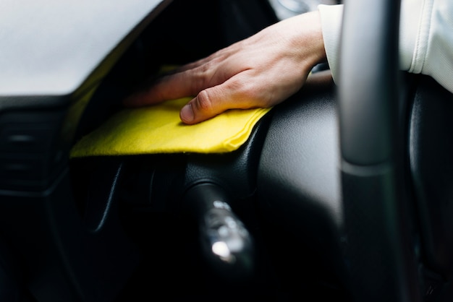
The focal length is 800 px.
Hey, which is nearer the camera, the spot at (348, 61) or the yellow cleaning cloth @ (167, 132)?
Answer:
Should be the spot at (348, 61).
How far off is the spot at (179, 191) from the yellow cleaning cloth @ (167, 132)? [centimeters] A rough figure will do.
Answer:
Roughly 5 centimetres.
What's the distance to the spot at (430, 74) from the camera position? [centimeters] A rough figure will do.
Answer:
It's about 62 centimetres away.
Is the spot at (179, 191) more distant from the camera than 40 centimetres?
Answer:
Yes.
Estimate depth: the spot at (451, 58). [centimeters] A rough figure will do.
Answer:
Somewhere near 61 centimetres.
